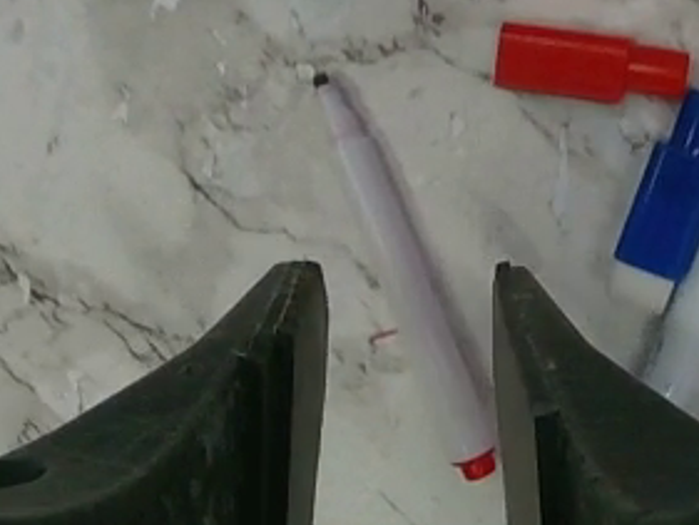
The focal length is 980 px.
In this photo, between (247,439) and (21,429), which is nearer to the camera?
(247,439)

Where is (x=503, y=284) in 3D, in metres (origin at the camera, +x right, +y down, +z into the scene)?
(0.020, 0.003, 0.128)

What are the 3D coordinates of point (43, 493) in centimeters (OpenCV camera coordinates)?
(-2.0, 1.5, 6.9)

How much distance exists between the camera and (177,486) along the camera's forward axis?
0.241 ft

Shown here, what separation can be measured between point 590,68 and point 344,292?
0.233 ft

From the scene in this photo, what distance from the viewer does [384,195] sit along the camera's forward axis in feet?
0.65

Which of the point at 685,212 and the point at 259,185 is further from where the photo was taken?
the point at 259,185

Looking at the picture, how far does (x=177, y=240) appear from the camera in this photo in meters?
0.22

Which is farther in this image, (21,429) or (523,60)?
(21,429)

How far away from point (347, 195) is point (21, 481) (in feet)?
0.43

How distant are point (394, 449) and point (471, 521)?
2.2 centimetres

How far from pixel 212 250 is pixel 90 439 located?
0.421 feet

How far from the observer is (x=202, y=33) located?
7.99 inches

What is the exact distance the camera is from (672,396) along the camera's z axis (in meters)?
0.18

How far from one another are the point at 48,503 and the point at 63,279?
171 mm

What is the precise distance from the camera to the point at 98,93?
0.21m

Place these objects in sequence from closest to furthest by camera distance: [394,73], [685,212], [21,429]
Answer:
[685,212] < [394,73] < [21,429]

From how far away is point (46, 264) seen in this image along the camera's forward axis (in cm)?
23.0

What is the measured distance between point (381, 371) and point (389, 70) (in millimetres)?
62

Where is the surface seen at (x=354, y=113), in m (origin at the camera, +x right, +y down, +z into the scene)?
(0.001, -0.030, 0.196)

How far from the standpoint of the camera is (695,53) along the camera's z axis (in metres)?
0.17

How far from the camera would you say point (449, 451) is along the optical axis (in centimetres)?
20.5

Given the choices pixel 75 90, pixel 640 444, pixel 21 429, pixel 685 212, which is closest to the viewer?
pixel 640 444
